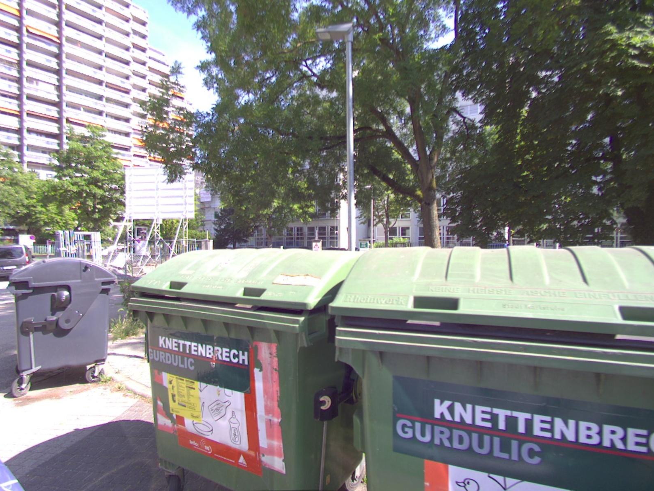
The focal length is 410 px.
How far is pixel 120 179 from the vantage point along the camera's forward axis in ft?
102

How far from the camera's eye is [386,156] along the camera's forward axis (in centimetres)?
1459

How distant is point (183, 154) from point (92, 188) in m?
25.9

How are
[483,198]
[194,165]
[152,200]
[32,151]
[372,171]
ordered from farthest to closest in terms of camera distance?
[32,151] > [152,200] > [372,171] > [483,198] > [194,165]

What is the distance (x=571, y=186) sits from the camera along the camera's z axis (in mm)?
13183

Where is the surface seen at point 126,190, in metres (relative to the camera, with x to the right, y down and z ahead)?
(-16.09, -4.24, 31.61)

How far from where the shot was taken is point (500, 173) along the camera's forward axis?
1595cm

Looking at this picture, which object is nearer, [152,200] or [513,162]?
[513,162]

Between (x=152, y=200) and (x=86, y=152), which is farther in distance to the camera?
(x=86, y=152)

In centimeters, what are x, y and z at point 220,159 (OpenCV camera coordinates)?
(-276, -217, 1042)

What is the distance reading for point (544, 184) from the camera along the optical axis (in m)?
14.0

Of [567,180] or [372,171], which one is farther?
[372,171]

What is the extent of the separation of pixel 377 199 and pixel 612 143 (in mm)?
9528

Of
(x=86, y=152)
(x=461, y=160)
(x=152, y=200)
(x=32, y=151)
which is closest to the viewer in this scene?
(x=461, y=160)

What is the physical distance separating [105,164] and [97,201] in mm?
4344

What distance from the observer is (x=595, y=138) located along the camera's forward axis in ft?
41.1

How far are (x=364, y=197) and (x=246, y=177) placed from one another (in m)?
9.46

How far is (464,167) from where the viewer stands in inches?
699

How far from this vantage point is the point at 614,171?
46.9 ft

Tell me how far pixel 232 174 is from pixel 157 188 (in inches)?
719

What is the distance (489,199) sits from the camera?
14636 mm

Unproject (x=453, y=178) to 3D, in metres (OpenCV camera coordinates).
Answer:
(5.46, -2.86, 18.20)

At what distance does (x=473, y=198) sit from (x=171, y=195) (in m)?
19.4
